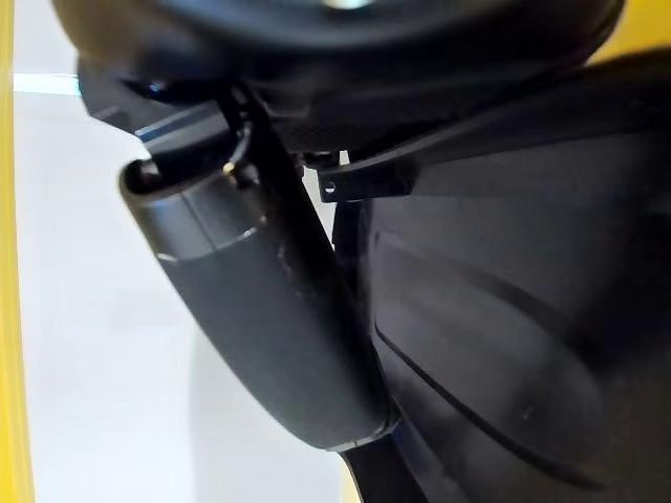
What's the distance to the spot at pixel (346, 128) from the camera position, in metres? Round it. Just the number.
0.07
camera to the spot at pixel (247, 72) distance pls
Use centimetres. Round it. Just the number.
5
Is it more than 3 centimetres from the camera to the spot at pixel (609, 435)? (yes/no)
yes
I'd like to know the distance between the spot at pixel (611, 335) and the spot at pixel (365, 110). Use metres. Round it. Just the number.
0.07
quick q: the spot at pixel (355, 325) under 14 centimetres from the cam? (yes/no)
yes
